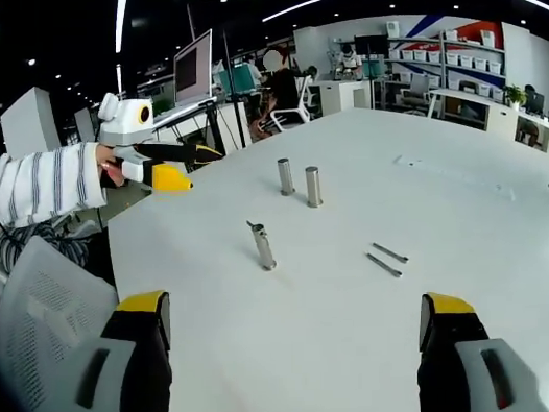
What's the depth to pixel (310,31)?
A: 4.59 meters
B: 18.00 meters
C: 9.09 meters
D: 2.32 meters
A
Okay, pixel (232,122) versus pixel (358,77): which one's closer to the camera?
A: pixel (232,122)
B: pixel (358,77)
A
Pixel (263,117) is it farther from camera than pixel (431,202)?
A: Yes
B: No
A
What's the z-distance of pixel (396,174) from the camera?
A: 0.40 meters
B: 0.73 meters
A
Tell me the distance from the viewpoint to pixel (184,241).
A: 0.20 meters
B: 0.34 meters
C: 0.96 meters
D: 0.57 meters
B
